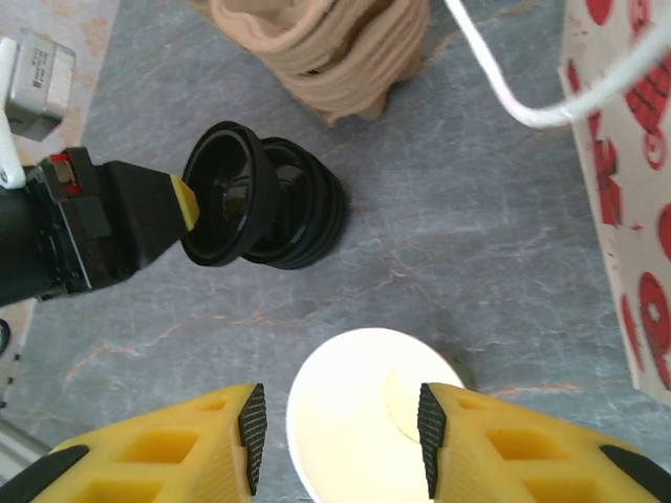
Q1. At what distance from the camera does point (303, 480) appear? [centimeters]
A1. about 19cm

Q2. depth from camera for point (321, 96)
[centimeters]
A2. about 27cm

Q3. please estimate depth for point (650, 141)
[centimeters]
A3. about 15cm

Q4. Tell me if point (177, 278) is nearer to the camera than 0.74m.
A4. yes

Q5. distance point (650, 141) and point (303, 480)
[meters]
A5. about 0.20m

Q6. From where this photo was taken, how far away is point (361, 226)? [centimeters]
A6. about 32cm

